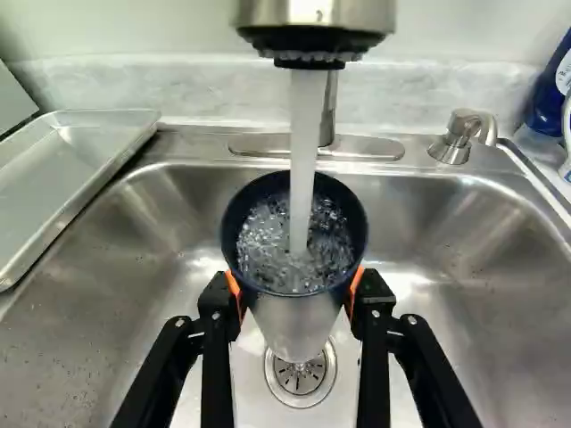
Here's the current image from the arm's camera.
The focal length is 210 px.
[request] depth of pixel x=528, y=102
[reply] ~30.9 centimetres
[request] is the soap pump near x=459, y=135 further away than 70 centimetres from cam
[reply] no
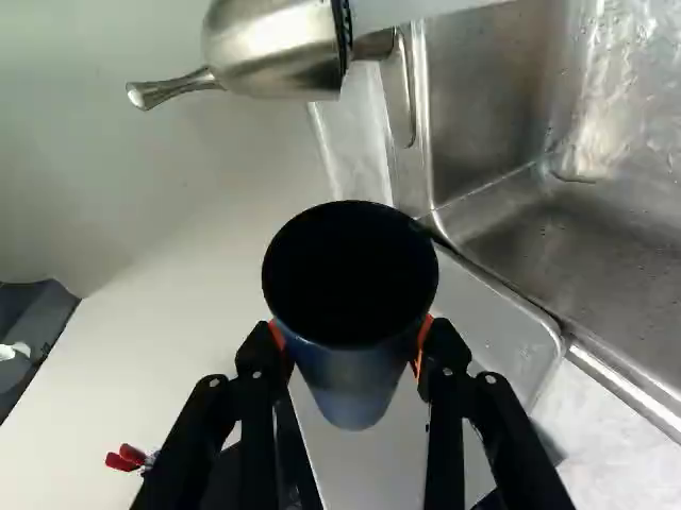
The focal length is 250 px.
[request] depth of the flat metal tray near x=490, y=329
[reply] ~36.6 centimetres
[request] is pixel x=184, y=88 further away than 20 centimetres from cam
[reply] yes
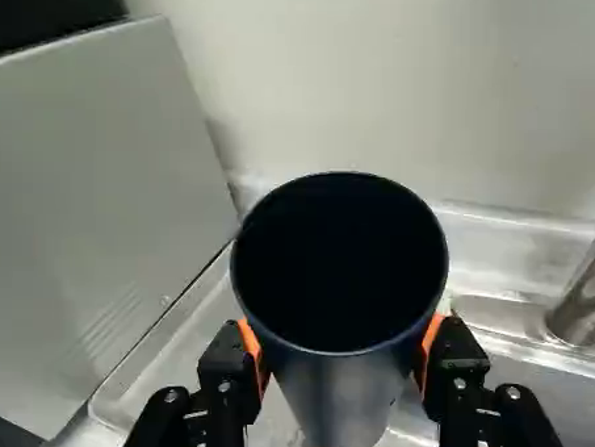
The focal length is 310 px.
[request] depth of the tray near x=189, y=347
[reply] ~40.9 centimetres
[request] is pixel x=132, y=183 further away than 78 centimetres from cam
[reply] no
